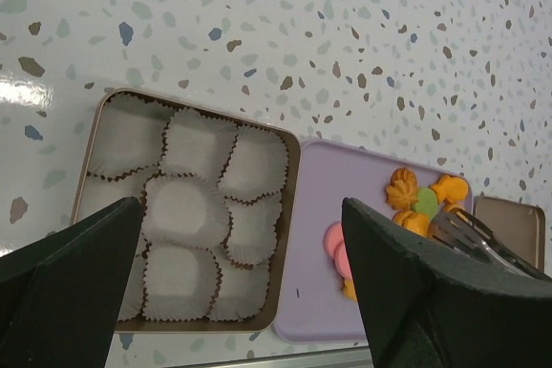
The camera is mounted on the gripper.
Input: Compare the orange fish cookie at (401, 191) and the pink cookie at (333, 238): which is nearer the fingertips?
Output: The pink cookie is nearer.
